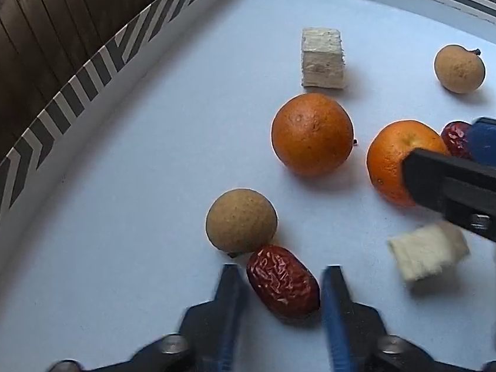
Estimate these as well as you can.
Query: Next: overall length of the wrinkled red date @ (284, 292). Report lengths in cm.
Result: Roughly 2.8 cm
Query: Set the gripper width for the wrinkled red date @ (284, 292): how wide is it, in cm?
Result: Roughly 1.8 cm
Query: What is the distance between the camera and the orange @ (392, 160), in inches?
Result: Roughly 5.0 in
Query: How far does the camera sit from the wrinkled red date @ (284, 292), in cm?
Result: Roughly 11.3 cm
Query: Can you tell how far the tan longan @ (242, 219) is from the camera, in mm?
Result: Roughly 120 mm
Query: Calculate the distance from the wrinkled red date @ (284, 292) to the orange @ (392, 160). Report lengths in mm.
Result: Roughly 61 mm
